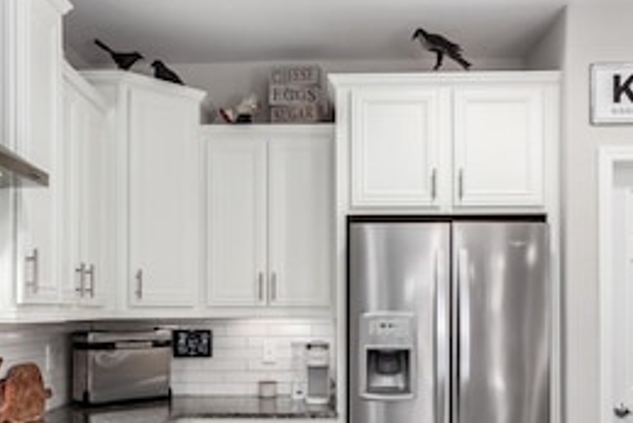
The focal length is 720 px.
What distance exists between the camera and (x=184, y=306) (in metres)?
3.63

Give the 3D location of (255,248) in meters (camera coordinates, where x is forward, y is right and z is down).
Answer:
(3.76, -0.32, 0.21)

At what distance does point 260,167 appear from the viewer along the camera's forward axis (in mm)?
3818

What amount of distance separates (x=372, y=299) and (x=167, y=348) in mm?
1199

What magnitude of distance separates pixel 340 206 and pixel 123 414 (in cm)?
141

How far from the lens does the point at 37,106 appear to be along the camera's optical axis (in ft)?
8.00

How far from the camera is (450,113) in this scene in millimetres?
3531

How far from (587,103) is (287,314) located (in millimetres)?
1758

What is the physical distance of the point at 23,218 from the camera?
233cm

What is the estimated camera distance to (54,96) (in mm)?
2585

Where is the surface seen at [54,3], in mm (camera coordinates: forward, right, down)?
(2625, -914, -705)

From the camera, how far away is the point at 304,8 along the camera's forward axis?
11.4 feet

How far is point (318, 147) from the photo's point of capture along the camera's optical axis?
384 cm

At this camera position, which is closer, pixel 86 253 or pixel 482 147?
pixel 86 253

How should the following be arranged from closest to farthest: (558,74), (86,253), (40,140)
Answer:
(40,140)
(86,253)
(558,74)

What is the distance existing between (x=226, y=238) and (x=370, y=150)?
88 centimetres

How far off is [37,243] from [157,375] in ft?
4.78

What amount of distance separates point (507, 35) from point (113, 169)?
2.08 meters

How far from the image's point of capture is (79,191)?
292 centimetres

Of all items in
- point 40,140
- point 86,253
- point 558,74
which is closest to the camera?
point 40,140

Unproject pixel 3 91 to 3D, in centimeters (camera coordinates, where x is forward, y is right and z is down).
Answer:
(227, -96, -35)

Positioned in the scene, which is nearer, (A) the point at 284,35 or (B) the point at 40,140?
(B) the point at 40,140
